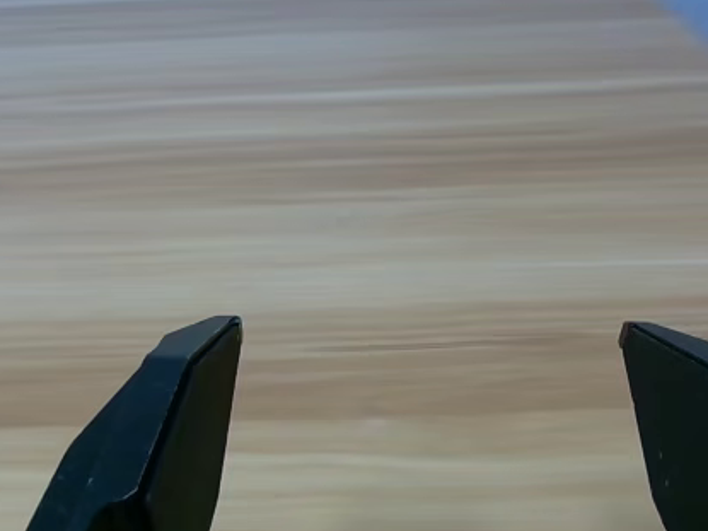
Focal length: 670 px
Q: Would the spot at <157, 501> be more than 38mm from the camera in this shot?
A: Yep
Q: Quick one: depth of the spot at <128, 398>?
A: 94mm
Q: So how far is the spot at <128, 398> from the spot at <181, 410>?
A: 8mm
Q: Give me the depth of the spot at <45, 528>.
A: 73mm
